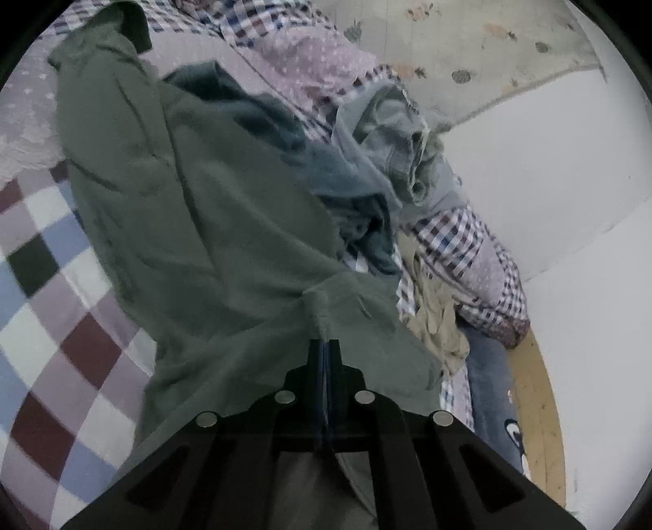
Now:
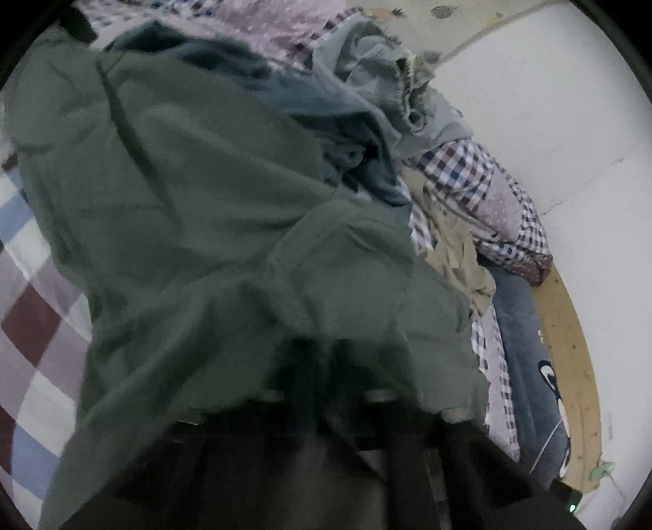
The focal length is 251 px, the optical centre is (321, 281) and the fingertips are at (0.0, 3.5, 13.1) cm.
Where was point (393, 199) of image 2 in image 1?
[386, 268]
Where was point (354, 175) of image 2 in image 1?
[356, 243]
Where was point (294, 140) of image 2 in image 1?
[318, 221]
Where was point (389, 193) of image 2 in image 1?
[384, 262]
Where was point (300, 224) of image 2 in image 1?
[314, 293]
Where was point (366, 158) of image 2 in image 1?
[370, 230]
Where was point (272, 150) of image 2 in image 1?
[300, 228]
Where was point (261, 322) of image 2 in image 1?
[280, 370]
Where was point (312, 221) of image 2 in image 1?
[323, 291]
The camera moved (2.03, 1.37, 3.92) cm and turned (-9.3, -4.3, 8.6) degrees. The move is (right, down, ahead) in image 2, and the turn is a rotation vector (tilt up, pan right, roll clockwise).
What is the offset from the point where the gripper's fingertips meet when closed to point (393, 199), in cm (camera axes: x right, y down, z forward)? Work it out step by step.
In image 1: (386, 268)
Lens distortion: too large to triangulate
Depth ~ 31.6 cm
Right of the camera ~ 9.7 cm
Down from the camera ~ -11.1 cm
From the fingertips = (right, down, depth) - fingertips = (9.7, -11.1, 31.6) - (0.0, 3.5, 13.1) = (9.7, -14.6, 18.5) cm
Between the fingers? no
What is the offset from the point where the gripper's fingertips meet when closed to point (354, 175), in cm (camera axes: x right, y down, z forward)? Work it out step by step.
In image 1: (356, 243)
Lens distortion: too large to triangulate
Depth ~ 28.0 cm
Right of the camera ~ 4.0 cm
Down from the camera ~ -12.8 cm
From the fingertips = (right, down, depth) - fingertips = (4.0, -12.8, 28.0) - (0.0, 3.5, 13.1) = (4.0, -16.3, 14.9) cm
Between the fingers? no
